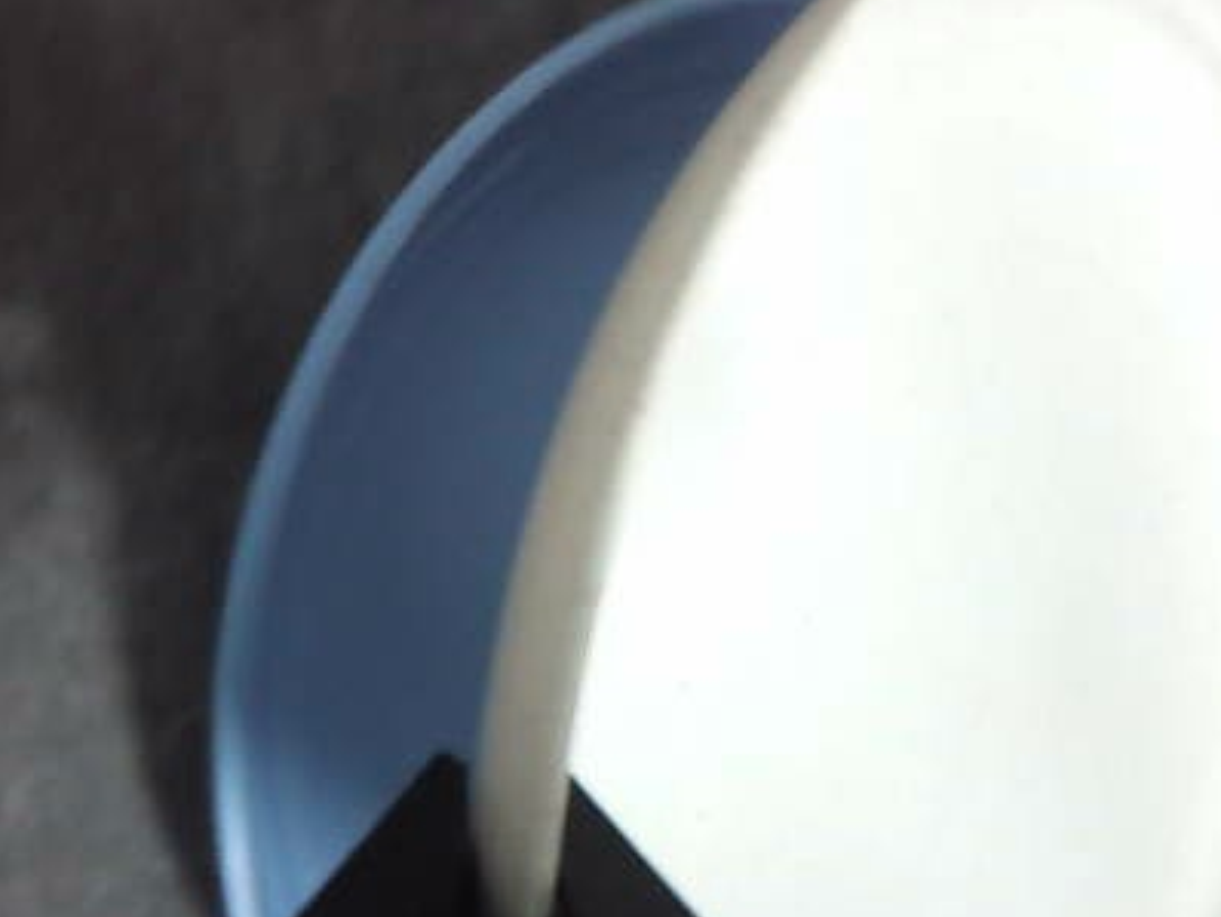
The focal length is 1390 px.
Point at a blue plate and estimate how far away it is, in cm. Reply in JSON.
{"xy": [403, 452], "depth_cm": 18.5}
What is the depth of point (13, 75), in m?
0.166
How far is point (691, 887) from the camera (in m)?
0.144
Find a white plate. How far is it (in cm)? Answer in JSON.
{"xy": [983, 596], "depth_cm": 17.5}
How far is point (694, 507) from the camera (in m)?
0.140
